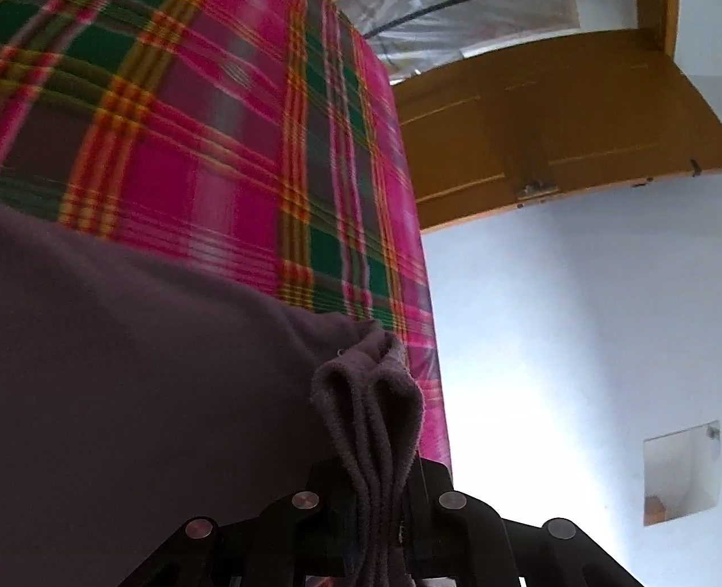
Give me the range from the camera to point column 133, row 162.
12.5 centimeters.
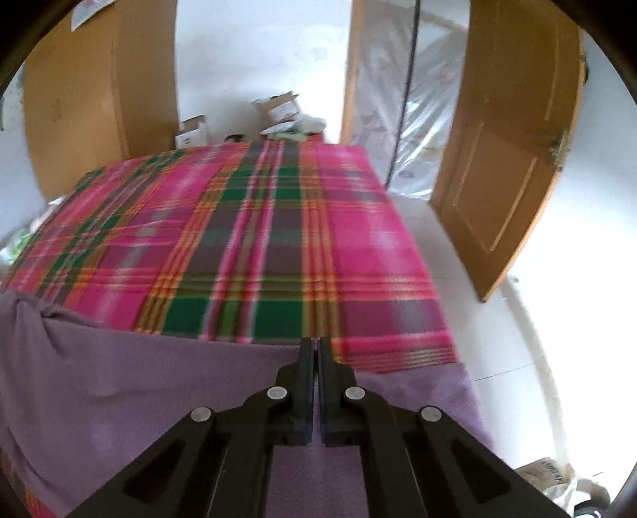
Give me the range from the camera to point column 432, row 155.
157.6 centimeters.
